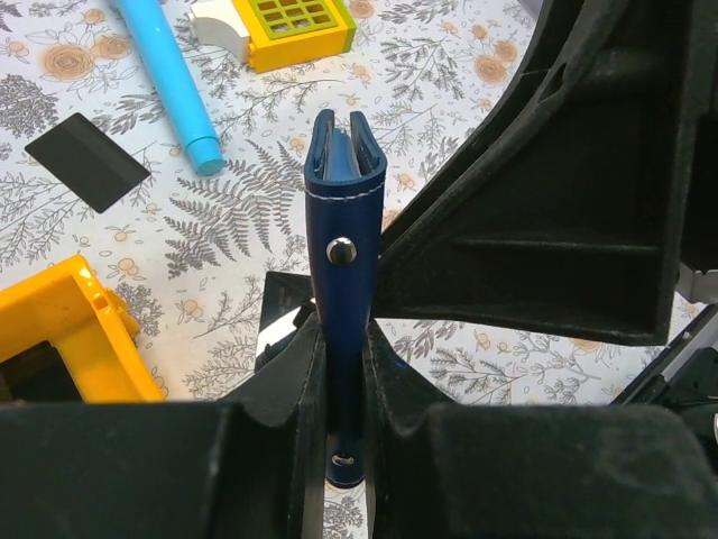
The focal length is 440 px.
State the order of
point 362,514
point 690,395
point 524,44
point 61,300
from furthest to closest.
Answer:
point 524,44 → point 690,395 → point 362,514 → point 61,300

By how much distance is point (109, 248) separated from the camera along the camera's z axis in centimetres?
34.2

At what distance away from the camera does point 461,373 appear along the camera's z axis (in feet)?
1.225

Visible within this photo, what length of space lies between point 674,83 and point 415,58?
438 millimetres

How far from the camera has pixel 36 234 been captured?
33.3 cm

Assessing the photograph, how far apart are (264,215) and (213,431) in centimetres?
35.8

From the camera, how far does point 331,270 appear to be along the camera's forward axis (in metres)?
0.100

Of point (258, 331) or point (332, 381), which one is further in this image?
point (258, 331)

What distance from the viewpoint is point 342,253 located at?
0.318 feet

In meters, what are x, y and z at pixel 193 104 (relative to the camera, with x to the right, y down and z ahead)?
(-0.131, -0.140, 0.365)

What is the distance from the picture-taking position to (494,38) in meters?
0.517

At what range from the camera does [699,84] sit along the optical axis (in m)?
0.084

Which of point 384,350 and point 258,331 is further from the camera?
point 258,331

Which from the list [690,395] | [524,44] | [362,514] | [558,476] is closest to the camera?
[558,476]

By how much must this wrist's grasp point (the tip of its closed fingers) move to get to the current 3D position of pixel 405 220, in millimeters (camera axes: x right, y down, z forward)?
(23, -38, 17)

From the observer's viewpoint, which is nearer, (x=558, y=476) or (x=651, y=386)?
(x=558, y=476)

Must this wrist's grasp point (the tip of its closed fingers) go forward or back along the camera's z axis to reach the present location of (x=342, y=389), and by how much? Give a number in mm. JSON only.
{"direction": "back", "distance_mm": 29}

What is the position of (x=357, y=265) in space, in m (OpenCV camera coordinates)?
(0.001, -0.002, 0.099)

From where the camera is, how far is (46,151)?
355 mm

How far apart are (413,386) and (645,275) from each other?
2.54 inches

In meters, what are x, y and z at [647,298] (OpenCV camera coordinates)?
(0.071, 0.006, 0.104)

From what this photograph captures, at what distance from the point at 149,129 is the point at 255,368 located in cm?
22.8

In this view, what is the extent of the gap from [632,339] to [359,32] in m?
0.463

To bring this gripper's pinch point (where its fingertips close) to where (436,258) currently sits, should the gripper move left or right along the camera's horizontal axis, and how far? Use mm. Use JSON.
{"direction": "right", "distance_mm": 26}

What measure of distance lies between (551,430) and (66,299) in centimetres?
31.2

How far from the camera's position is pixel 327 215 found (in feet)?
0.304

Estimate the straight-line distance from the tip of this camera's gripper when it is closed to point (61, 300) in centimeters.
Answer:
21.9
